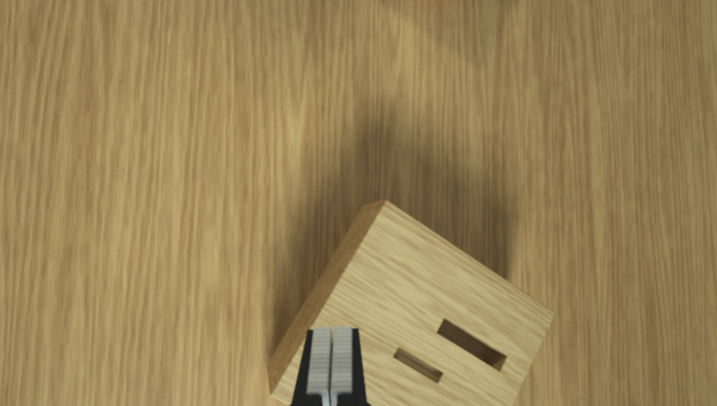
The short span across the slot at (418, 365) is 0.6 centimeters.
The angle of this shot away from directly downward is 15 degrees.
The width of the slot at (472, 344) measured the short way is 0.9 centimeters.
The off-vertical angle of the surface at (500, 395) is 90 degrees.
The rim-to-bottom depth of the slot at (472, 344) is 1.2 centimeters.
